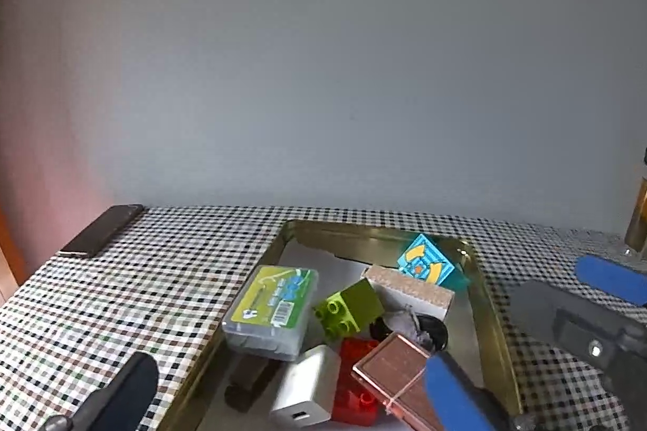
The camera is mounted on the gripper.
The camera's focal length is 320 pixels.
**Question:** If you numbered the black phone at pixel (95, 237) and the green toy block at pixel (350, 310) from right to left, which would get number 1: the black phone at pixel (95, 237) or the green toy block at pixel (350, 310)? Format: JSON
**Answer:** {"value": "the green toy block"}

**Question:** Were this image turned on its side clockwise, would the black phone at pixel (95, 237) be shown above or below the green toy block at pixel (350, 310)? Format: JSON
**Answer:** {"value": "above"}

